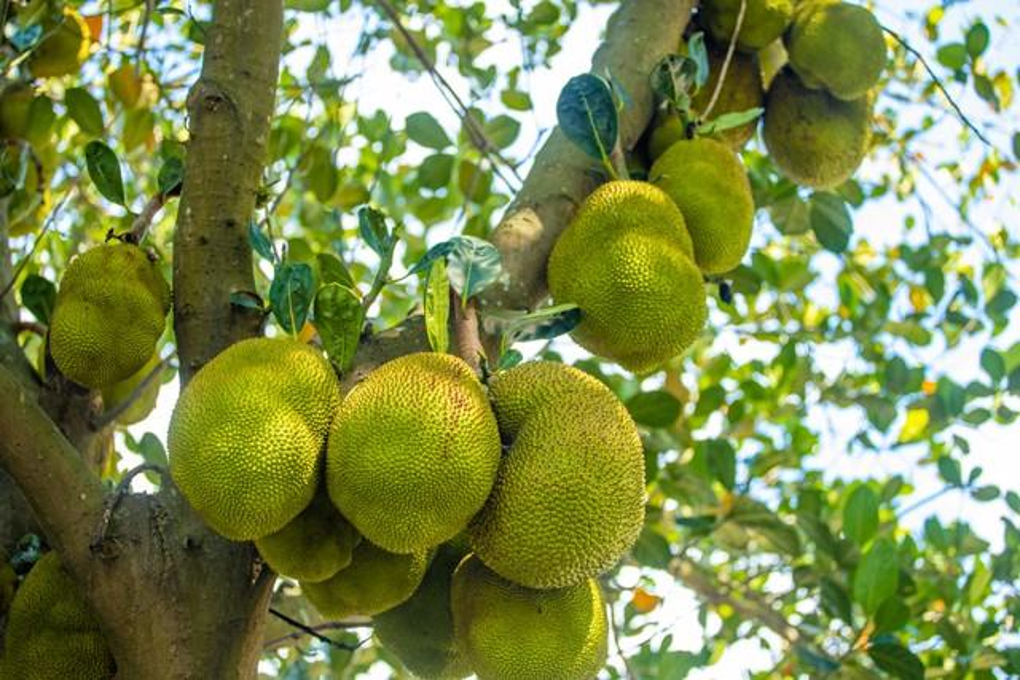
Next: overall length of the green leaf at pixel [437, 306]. 13 cm.
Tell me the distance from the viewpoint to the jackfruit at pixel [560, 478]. 220 cm.
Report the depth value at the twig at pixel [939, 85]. 311 cm.
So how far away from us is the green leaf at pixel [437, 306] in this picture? 237 cm.
